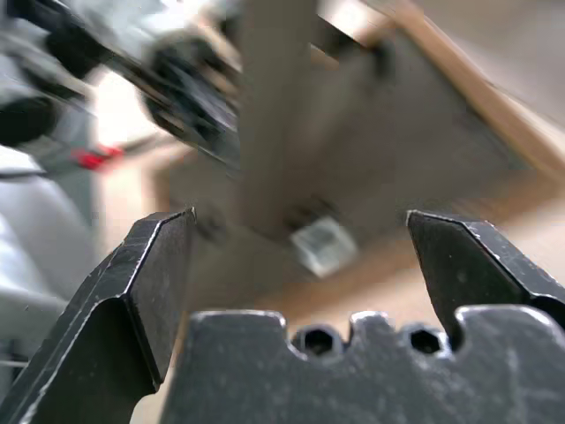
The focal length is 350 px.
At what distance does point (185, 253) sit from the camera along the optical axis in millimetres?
95

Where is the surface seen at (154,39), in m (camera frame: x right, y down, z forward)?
(-0.073, -0.103, 0.206)

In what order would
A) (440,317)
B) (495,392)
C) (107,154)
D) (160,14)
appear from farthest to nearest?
(107,154) > (160,14) > (440,317) > (495,392)

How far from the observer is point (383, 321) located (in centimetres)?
5.4

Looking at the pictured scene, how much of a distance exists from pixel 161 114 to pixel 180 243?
0.472ft

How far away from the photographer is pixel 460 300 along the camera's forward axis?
0.248ft

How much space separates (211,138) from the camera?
203mm

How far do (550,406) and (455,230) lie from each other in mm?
42

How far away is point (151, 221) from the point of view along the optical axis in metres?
0.079

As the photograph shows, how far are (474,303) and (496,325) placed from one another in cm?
2.2

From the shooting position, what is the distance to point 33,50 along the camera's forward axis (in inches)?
9.41

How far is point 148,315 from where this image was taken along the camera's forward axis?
6.5 centimetres

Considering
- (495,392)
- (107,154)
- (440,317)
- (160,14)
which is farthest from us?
(107,154)

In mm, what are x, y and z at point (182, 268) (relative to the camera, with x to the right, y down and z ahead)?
(-25, 14, 89)

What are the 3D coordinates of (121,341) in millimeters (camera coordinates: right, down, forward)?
(-28, 23, 61)

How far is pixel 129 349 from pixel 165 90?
17.7 cm

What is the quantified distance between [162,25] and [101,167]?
24.0cm

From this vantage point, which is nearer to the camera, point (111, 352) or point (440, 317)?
point (111, 352)

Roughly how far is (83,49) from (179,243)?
21.4 cm

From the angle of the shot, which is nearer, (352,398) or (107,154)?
(352,398)

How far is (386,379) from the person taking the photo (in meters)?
0.045

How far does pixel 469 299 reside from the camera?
0.072m
